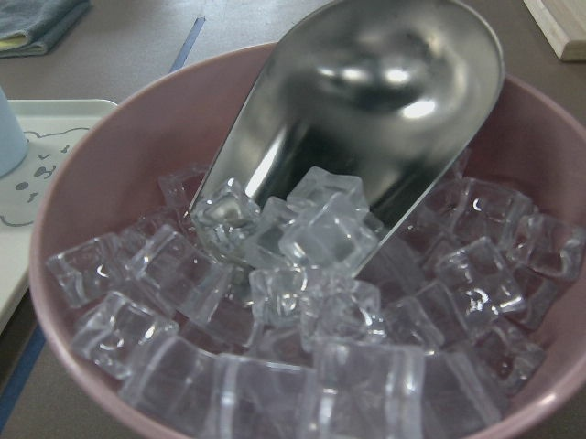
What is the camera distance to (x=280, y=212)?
15.3 centimetres

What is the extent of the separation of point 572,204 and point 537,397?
93 millimetres

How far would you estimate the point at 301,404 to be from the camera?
0.337ft

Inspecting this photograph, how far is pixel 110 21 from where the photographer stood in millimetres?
487

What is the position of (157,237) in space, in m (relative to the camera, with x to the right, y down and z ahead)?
(-0.051, 0.006, 0.159)

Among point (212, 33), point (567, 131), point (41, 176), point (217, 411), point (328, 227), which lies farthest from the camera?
point (212, 33)

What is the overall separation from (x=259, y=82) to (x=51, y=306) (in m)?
0.116

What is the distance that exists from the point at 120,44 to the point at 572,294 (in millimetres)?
462

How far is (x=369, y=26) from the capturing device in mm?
175

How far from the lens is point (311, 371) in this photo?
0.353 ft

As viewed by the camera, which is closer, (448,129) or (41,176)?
(448,129)

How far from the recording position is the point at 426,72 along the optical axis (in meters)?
0.179

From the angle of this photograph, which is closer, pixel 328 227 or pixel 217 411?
pixel 217 411

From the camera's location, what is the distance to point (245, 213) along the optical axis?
0.155 m

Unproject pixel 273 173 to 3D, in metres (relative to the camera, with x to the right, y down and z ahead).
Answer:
(-0.008, -0.019, 0.169)

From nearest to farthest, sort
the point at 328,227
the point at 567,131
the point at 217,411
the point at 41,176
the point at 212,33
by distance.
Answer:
the point at 217,411
the point at 328,227
the point at 567,131
the point at 41,176
the point at 212,33

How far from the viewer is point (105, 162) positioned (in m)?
0.188

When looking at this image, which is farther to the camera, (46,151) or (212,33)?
(212,33)

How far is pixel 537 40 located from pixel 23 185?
0.444 m

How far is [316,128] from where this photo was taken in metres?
0.173

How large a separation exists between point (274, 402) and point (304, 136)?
105 millimetres

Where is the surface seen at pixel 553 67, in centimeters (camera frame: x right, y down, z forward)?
(21.6, -12.9, 35.3)

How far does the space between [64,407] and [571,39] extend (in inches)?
17.24
